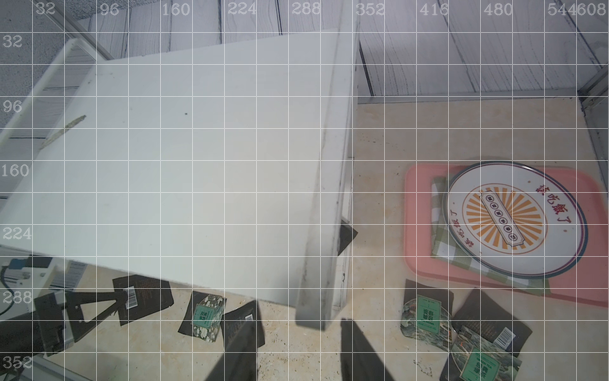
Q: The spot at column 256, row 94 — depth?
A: approximately 16.4 cm
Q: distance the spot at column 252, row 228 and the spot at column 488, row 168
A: approximately 48.2 cm
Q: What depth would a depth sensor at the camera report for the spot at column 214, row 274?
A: approximately 12.0 cm
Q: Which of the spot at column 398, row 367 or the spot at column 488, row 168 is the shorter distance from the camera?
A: the spot at column 398, row 367
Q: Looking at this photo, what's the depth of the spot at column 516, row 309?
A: approximately 34.1 cm
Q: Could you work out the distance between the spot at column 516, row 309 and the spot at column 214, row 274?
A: approximately 46.8 cm
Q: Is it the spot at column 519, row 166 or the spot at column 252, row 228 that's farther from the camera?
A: the spot at column 519, row 166
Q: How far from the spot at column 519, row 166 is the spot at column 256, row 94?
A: approximately 49.3 cm
